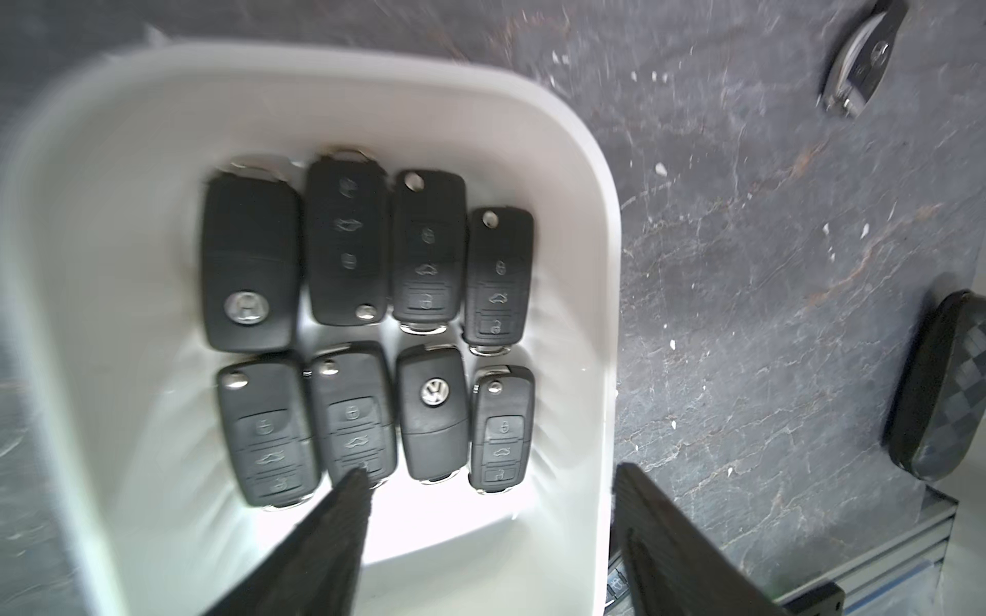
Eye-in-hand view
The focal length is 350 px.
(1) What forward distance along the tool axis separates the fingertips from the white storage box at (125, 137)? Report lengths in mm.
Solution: 33 millimetres
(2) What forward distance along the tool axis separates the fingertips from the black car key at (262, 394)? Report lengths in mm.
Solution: 43 millimetres
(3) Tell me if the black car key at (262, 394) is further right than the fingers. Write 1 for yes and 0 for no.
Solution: 0
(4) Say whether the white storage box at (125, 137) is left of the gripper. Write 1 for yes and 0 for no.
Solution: 1
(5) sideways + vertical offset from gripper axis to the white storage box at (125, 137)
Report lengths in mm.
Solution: 94 millimetres left, 82 millimetres up
